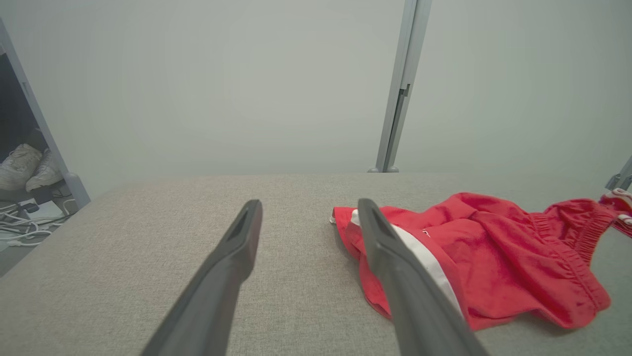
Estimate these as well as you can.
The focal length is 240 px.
Compared with point [128, 46], is point [567, 189] closer to the camera?
Yes.
Find the distance between point [269, 314] and the camera. Round it.
Close to 22 centimeters.
What's the camera's distance to point [464, 275]? Round it.
About 23 centimeters from the camera.
How far is point [403, 255] from where the picture was taken? Round it.
I'd say 7 centimeters.
Report the depth value at point [346, 115]. Round it.
It's about 72 centimeters away.
What is the Euclidean distance between point [128, 46] and point [567, 189]? Round it.
106 centimeters
